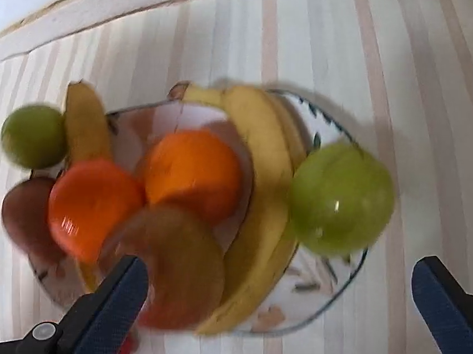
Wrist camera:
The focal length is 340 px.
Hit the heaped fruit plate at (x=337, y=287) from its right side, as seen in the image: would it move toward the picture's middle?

Yes

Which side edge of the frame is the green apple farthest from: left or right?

Left

